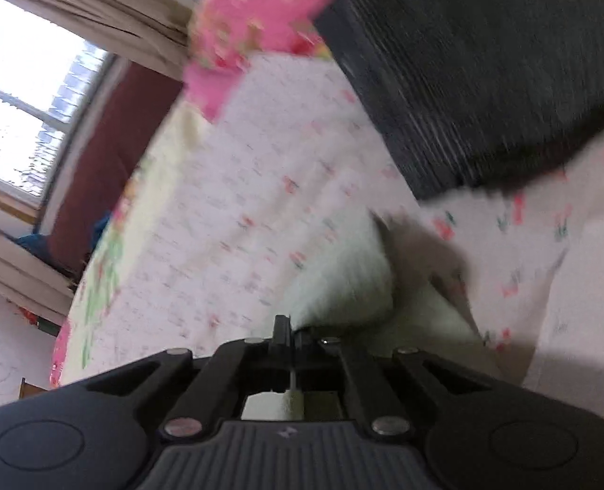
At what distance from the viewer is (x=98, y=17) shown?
4.626 feet

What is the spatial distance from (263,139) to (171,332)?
25.7cm

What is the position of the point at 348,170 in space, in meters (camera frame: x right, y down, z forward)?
(0.034, -0.054, 0.252)

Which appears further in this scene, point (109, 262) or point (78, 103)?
point (78, 103)

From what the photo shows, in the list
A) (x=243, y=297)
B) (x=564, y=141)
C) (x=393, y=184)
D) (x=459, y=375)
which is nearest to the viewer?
(x=459, y=375)

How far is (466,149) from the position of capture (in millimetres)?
134

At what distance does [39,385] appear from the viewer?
70.55 inches

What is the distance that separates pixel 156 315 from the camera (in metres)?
0.464

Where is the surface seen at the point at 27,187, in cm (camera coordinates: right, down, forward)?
(-201.7, -42.0, 200.9)

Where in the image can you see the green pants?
[348, 287]

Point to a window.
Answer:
(12, 122)

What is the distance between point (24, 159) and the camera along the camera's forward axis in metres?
1.910

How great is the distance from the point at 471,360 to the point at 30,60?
106.29 inches

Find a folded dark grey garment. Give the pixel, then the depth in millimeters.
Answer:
(499, 60), 139 millimeters

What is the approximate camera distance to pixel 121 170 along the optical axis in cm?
191.5

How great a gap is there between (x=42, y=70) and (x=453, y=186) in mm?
2610

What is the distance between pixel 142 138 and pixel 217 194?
5.647ft

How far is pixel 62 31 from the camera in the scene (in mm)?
1597

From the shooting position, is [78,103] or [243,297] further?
[78,103]

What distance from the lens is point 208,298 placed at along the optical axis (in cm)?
36.7
